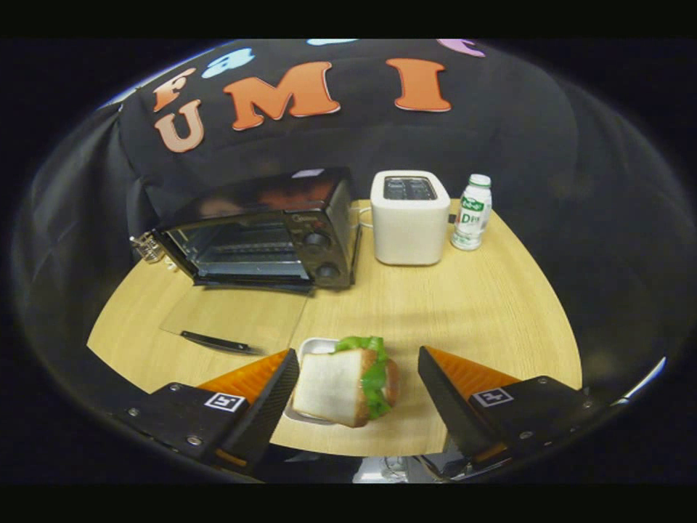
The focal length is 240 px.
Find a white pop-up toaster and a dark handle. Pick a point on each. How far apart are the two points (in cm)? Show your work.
White pop-up toaster: pixel (410, 217), depth ≈ 33.8 cm
Dark handle: pixel (219, 342), depth ≈ 31.5 cm
Gap across the image ≈ 36.8 cm
Depth gap = 33.8 - 31.5 = 2.3 cm
Straight-line distance = √(gap across the image² + depth gap²) = √(36.8² + 2.3²) = 36.9 cm
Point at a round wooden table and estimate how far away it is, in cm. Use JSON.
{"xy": [488, 312], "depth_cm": 32.5}
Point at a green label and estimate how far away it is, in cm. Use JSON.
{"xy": [473, 205], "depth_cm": 36.5}
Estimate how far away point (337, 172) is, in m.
0.377
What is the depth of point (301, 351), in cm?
28.8
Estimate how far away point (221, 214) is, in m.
0.301
